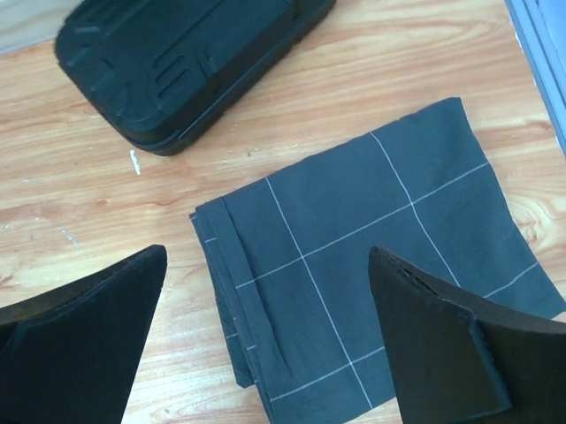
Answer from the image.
Prompt: Guess how far the spot at (24,316) is from the lens. [m] A rough figure will do.
Response: 0.07 m

Prompt: Give me the direct distance from the spot at (216,73) to the spot at (323,304). [m] A rough figure will do.
Response: 0.20 m

Prompt: Estimate how far from the lens the spot at (216,73) is. [m] A rough figure will do.
Response: 0.27 m

Prompt: What is the distance between the camera and the spot at (500,247)? [m] A rough figure will do.
Response: 0.26 m

Prompt: Need depth of the spot at (323,304) from the camera. [m] A rough figure will do.
Response: 0.26 m

Prompt: What depth would a depth sensor at the camera report for the spot at (354,297)? [m] A rough figure will do.
Response: 0.26 m

